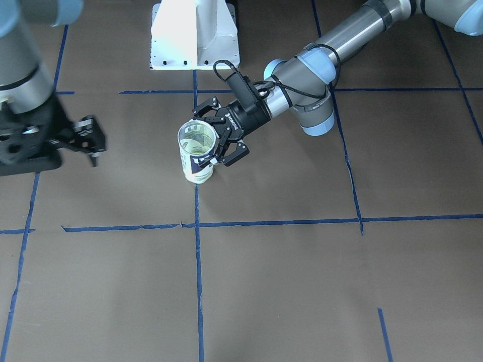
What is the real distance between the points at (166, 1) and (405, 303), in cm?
97.2
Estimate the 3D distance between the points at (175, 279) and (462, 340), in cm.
63.9
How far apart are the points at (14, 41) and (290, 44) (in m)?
0.891
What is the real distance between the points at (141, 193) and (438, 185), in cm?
77.0
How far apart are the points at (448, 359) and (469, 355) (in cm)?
5.0
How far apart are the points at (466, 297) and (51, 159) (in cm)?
89.4
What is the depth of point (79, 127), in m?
0.501
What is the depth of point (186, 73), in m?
1.020
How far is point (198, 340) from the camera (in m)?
0.729
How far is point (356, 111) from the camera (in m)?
0.996
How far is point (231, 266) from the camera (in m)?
0.799
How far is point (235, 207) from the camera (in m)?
0.857
